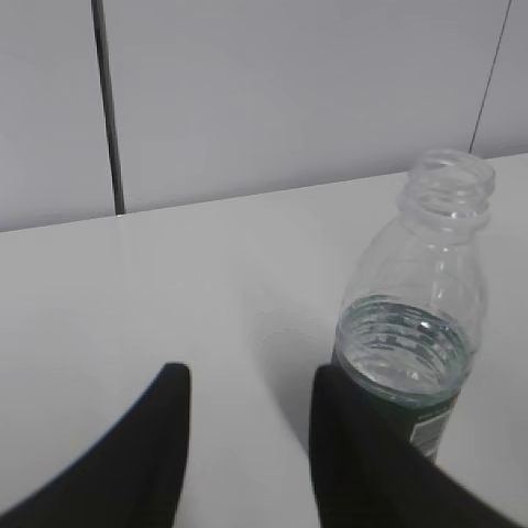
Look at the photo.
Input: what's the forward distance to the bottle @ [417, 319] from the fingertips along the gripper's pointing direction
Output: 0.090 meters.
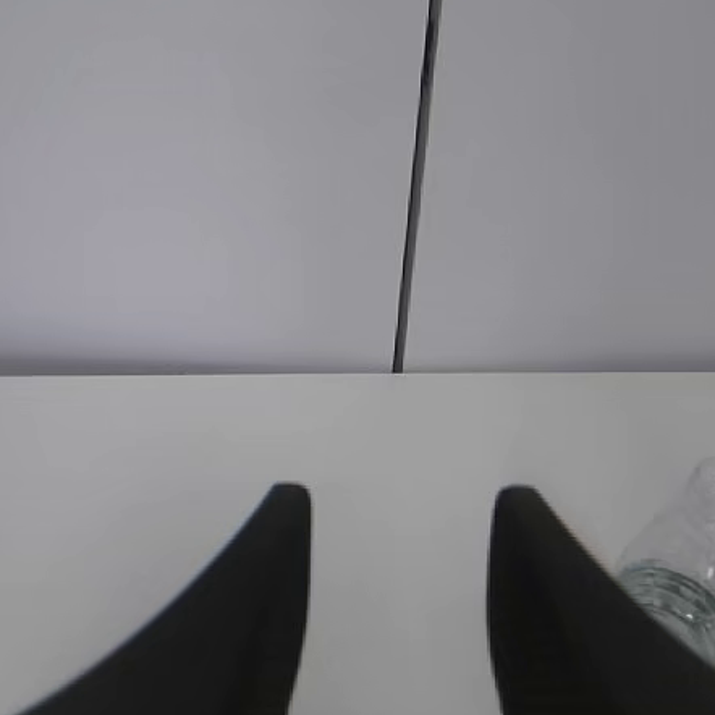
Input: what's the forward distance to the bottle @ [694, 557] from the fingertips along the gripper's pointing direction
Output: 0.175 meters.
